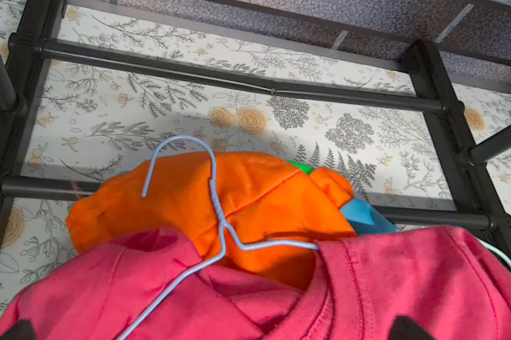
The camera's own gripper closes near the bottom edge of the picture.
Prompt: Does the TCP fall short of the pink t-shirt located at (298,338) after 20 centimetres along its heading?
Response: No.

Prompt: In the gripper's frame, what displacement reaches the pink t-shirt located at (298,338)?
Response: Right: 2.2 inches / down: 4.8 inches / forward: 3.3 inches.

